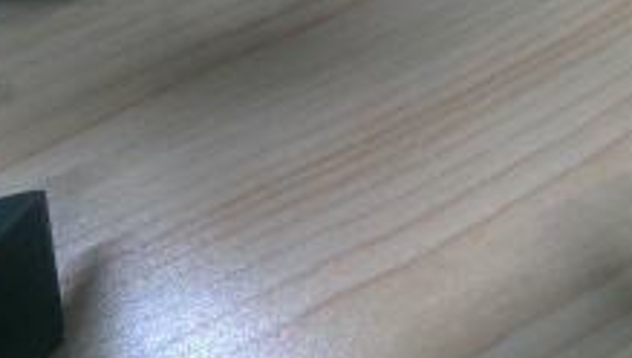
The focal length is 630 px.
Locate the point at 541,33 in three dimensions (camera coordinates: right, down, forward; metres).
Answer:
(0.045, -0.029, 0.126)

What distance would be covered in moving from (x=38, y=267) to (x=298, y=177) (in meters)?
0.05

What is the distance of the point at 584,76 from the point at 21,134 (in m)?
0.11

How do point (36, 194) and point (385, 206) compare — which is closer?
point (36, 194)

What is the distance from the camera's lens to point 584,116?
118mm

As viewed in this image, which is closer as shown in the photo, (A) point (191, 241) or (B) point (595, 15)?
(A) point (191, 241)

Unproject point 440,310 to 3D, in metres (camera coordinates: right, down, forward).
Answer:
(0.020, 0.021, 0.101)

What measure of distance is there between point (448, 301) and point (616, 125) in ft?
0.16

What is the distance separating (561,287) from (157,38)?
8.6 centimetres

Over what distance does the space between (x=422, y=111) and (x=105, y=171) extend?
59mm

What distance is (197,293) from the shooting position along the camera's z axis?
0.10m

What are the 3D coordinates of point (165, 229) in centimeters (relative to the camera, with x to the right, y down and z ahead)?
(-2.5, 0.9, 10.5)

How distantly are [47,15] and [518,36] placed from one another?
9.4 cm

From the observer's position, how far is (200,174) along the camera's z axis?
11.0 cm

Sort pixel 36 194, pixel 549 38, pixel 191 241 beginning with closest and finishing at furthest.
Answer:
pixel 36 194 → pixel 191 241 → pixel 549 38

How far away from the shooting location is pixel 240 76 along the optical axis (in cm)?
11.9

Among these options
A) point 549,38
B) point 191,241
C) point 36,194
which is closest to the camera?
point 36,194

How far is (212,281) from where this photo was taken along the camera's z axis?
0.10 m

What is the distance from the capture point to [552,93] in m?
0.12

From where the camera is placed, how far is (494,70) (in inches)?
4.79

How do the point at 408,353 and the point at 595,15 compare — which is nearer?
the point at 408,353

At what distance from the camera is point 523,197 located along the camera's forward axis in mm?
111

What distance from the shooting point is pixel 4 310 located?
0.07 meters
